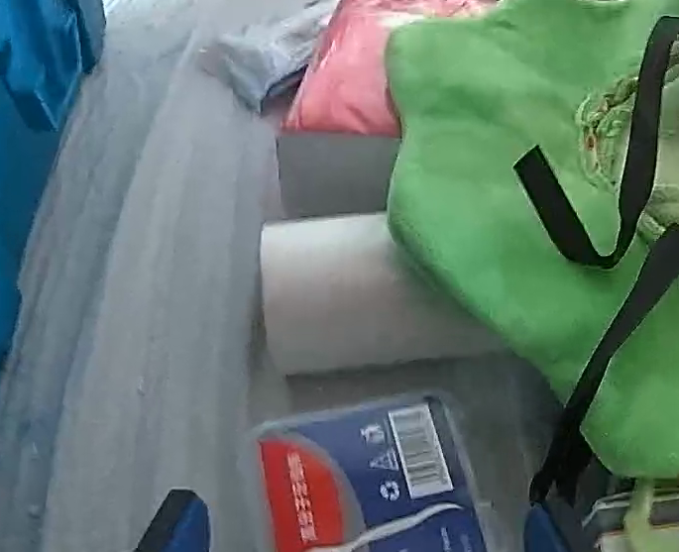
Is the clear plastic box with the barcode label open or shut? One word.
Shut
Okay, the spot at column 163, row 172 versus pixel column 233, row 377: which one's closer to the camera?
The closer one is pixel column 233, row 377.
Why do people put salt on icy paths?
To melt the ice
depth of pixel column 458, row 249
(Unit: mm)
I'd say 144 millimetres.
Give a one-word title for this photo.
Clutter
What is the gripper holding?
The gripper doesn't appear to be holding anything.
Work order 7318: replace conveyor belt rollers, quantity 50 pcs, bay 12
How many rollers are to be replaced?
50 pcs
